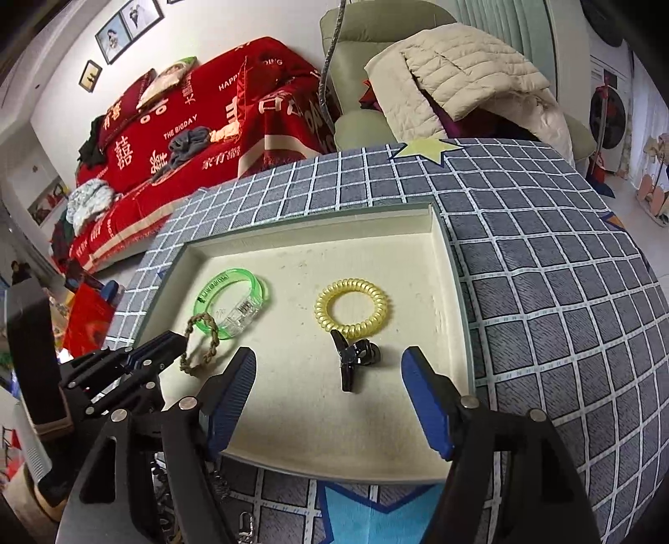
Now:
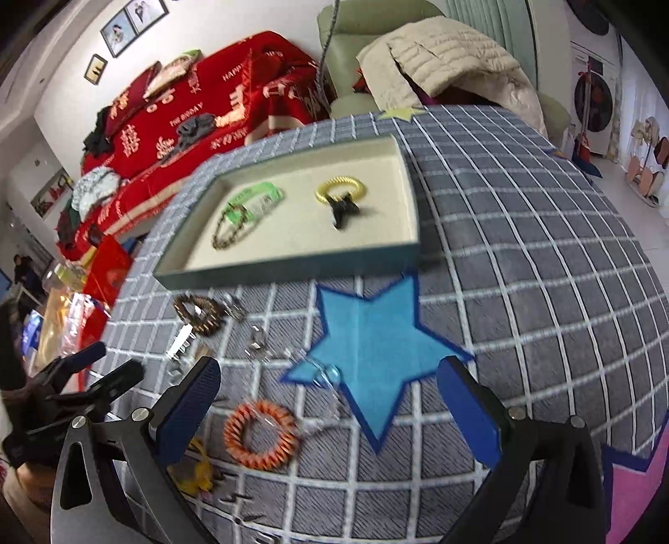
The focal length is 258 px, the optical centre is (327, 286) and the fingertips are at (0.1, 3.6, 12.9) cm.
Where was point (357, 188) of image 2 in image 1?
[377, 306]
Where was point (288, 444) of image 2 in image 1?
out of view
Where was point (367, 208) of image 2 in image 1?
[391, 349]
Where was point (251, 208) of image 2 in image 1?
[225, 322]
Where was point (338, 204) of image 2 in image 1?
[349, 350]
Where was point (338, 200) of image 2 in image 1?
[349, 340]
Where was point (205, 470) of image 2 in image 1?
out of view
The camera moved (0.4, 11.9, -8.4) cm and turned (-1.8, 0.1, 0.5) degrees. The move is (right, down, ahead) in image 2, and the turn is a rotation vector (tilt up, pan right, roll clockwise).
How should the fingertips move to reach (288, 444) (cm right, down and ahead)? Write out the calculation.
Match in image 1: out of view, so can't triangulate
Depth by eye ≈ 14.2 cm
Right of the camera ≈ -2.5 cm
Down from the camera ≈ 10.2 cm
From the fingertips = (right, down, depth) - fingertips = (-2.5, 10.2, 14.2) - (0.1, 3.6, 12.9) = (-2.6, 6.6, 1.3) cm
Would closing now pinch that exact spot? no
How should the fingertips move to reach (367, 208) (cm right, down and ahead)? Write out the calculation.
Match in image 1: (391, 349)
Lens distortion: small
Without the rotation = (391, 349) rotated by (1.8, -0.1, -0.5) degrees = (391, 340)
Parallax in y = 340 - 208 = 132 px
Pixels from centre = 340 - 286 = 54 px
Depth = (focal length * move down - pixels from centre * move ahead) / parallax = (258 * 11.9 - 54 * (-8.4)) / 132 = (3070.2 - (-453.6)) / 132 = 3523.8 / 132 = 26.7 cm
Right of the camera ≈ 4.3 cm
Down from the camera ≈ -8.3 cm
From the fingertips = (right, down, depth) - fingertips = (4.3, -8.3, 26.7) - (0.1, 3.6, 12.9) = (4.2, -11.9, 13.8) cm
Would closing now pinch that exact spot? no
